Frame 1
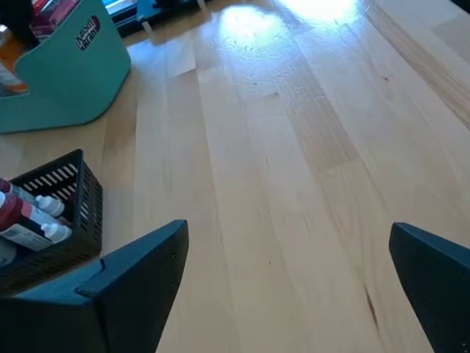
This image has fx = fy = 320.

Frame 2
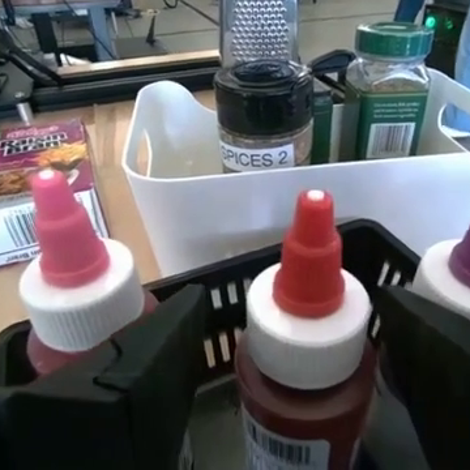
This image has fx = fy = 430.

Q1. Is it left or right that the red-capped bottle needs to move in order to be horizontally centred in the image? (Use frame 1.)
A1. right

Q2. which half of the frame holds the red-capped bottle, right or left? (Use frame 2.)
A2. right

